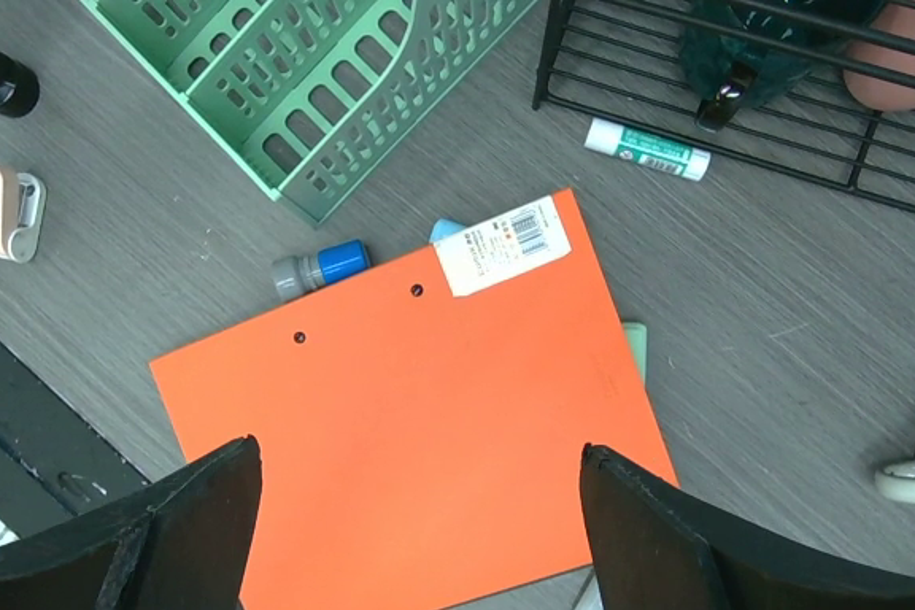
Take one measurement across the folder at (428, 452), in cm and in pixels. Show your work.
True size ≈ 23.1 cm
Endpoints: (359, 275), (484, 595)
Size in the image = sqrt((484 - 359)^2 + (595 - 275)^2) = 344 px
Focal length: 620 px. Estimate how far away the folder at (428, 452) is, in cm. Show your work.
Distance from the camera = focal length * true size / size in the image = 620 * 23.1 / 344 = 41.6 cm
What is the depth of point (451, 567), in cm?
42.3
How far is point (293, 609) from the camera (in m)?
0.44
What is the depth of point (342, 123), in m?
0.34
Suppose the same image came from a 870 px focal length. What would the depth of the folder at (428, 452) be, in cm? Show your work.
Distance from the camera = focal length * true size / size in the image = 870 * 23.1 / 344 = 58.4 cm
